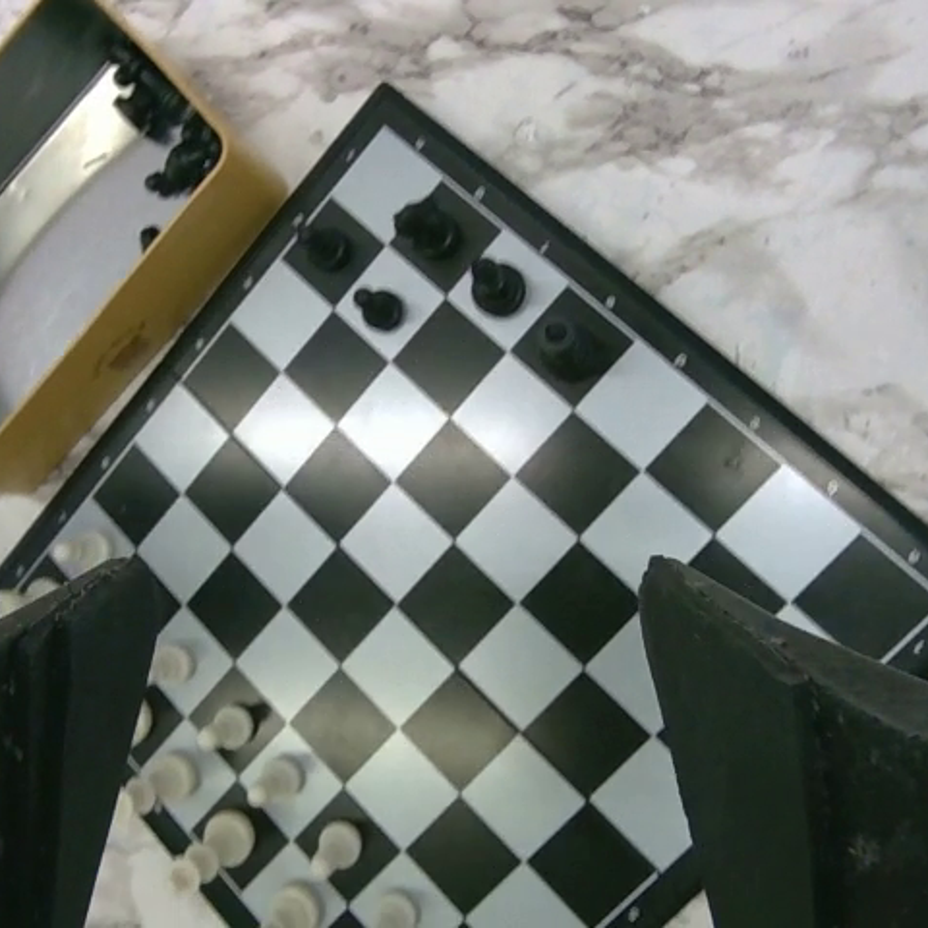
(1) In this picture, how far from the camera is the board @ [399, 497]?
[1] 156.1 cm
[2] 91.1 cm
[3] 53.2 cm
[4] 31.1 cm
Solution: [4] 31.1 cm
